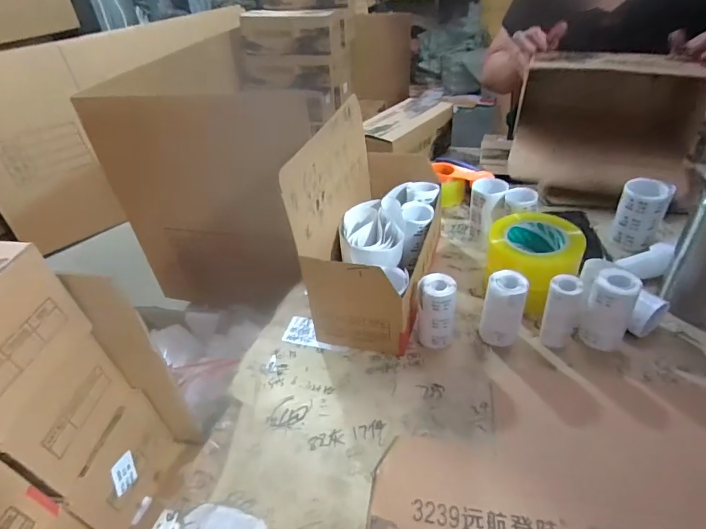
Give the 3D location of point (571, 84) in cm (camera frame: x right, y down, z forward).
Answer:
(56.7, -46.9, 113.0)

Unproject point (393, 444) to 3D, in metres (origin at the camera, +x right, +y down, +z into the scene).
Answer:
(0.046, 0.204, 0.491)

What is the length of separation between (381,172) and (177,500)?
57.5cm

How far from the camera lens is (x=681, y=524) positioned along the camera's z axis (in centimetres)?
41.0

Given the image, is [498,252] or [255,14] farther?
[255,14]

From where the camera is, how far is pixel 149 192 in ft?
3.783

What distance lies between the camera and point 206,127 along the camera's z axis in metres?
1.142

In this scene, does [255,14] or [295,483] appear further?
[255,14]

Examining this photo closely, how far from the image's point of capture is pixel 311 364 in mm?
593

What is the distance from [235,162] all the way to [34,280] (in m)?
0.880

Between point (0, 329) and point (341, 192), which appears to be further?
point (341, 192)

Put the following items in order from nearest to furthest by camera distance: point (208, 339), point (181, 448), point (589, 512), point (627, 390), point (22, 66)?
1. point (589, 512)
2. point (627, 390)
3. point (181, 448)
4. point (208, 339)
5. point (22, 66)

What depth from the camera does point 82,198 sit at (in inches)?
92.96

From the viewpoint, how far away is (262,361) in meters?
0.594

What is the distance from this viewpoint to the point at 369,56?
168.2 centimetres

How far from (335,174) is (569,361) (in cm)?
39.5

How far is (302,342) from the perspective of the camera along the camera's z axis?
0.625 metres

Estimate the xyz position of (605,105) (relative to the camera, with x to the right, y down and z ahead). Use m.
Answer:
(0.614, -0.388, 1.062)

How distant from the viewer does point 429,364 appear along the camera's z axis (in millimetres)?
566

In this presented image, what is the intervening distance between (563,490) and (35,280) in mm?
542

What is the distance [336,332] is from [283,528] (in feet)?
0.783

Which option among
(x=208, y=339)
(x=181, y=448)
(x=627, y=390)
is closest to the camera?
(x=627, y=390)

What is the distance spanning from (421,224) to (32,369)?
50.8 cm
